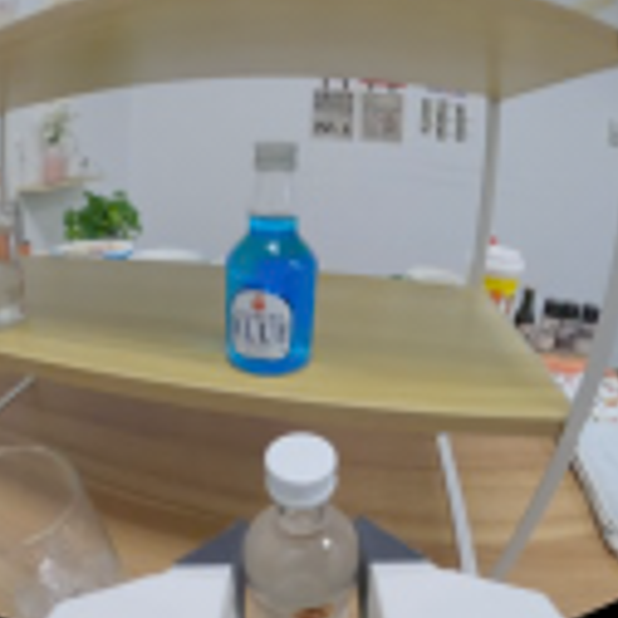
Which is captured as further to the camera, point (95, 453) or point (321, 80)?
point (321, 80)

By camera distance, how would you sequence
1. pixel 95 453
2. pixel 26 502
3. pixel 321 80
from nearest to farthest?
pixel 26 502 → pixel 95 453 → pixel 321 80

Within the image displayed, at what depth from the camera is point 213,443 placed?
0.38 metres

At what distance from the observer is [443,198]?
6.128ft

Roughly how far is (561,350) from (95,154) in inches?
73.58

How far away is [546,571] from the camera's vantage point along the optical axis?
23.6 centimetres

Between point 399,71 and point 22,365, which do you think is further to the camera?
point 399,71

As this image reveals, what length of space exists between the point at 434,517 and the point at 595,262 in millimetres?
2147

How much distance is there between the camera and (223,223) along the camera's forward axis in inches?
79.31

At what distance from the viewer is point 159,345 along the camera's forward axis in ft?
0.68

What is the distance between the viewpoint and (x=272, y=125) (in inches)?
72.13

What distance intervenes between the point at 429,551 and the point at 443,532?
2.5 cm

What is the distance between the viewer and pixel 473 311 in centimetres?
28.7

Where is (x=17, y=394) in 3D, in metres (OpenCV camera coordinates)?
(-0.334, 0.098, 0.403)

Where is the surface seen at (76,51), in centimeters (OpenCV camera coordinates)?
(-12.4, -14.1, 17.5)

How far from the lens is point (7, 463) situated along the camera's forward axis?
5.68 inches

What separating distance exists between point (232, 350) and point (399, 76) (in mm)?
219

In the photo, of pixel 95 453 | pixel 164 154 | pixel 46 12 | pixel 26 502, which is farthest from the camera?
pixel 164 154

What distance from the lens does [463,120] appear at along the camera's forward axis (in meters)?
1.73

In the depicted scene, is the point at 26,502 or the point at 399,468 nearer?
the point at 26,502

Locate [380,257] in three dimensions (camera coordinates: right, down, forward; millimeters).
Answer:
(336, -243, 1993)

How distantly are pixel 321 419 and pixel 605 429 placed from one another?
0.39m

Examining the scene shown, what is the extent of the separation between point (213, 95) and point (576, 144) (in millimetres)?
1778
